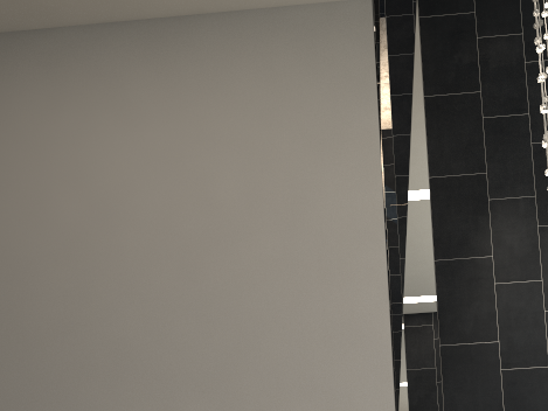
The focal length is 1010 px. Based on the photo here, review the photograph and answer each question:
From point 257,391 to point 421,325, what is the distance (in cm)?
111

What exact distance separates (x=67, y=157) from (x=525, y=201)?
3011 mm

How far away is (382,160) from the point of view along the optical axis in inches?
271

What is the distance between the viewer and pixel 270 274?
261 inches

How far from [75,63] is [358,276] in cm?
244

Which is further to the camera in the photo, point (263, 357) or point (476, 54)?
point (476, 54)

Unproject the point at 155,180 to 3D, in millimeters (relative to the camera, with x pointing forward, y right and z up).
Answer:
(7011, -771, 147)

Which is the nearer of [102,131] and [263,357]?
[263,357]

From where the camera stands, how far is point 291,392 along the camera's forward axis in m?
6.29

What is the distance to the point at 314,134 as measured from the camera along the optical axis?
7021mm

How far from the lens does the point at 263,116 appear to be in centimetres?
712

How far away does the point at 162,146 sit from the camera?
7106 millimetres

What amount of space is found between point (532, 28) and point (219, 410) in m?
3.21

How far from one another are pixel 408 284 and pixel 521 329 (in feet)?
2.51

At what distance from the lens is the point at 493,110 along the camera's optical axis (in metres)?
6.95

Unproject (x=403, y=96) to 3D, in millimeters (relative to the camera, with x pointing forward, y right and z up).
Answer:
(7063, 847, 672)

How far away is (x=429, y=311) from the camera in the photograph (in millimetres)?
6422

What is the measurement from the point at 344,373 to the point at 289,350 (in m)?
0.38

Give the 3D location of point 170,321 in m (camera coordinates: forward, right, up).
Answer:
(6.58, -0.67, -0.72)

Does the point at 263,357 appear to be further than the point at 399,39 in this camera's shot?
No

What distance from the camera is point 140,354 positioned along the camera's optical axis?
6.51m
